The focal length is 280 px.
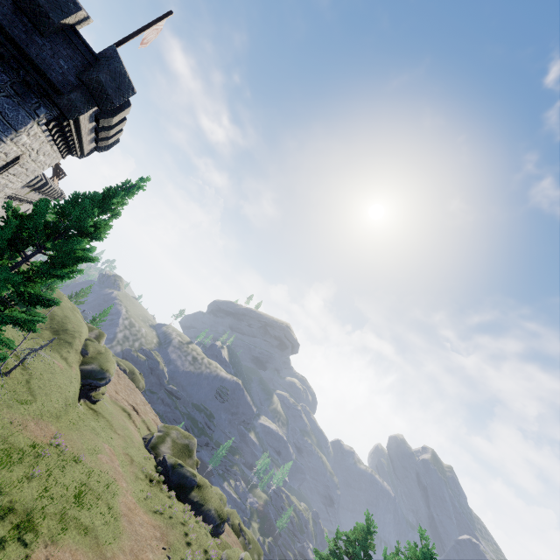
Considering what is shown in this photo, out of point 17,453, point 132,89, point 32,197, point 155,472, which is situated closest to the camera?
point 132,89

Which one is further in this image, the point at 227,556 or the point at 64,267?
the point at 227,556

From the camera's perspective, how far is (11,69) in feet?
35.5

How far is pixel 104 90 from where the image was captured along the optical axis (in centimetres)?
1198

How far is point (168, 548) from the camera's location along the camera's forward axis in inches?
892

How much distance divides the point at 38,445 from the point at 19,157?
21038mm

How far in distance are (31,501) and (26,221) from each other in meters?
17.2

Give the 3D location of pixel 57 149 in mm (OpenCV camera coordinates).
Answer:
(-13222, -7767, 16625)

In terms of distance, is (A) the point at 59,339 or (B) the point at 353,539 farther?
(A) the point at 59,339

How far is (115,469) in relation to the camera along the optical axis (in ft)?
92.4

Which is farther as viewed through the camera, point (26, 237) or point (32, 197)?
point (32, 197)

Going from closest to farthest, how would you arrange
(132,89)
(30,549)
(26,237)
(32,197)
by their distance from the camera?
(26,237) < (132,89) < (30,549) < (32,197)

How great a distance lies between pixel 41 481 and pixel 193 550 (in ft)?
45.9

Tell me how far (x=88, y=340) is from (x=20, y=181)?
116ft

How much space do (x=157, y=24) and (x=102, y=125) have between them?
18.7 ft

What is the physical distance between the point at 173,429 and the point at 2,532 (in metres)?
33.3

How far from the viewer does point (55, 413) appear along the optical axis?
25.9 metres

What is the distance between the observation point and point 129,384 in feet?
214

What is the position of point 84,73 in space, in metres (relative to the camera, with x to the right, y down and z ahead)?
(-8.03, -8.50, 11.50)

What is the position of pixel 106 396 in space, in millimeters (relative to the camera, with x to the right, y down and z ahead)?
(-30143, 20273, 48594)

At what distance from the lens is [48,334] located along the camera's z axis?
129 ft

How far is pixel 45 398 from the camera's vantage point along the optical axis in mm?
26234

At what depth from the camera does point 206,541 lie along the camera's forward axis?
25.7 m
